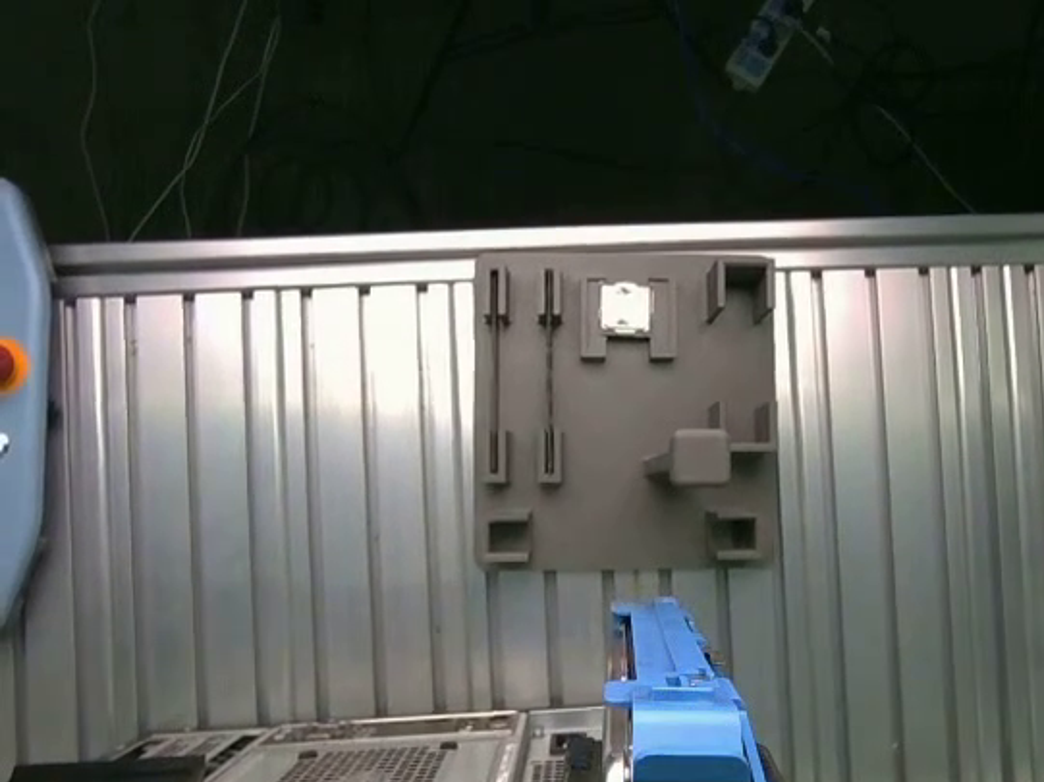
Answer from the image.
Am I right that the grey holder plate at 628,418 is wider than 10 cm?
yes

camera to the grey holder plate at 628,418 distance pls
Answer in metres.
0.526 m

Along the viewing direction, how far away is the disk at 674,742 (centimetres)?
11.9 cm

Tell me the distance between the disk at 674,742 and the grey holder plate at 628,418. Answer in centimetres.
41.5 cm

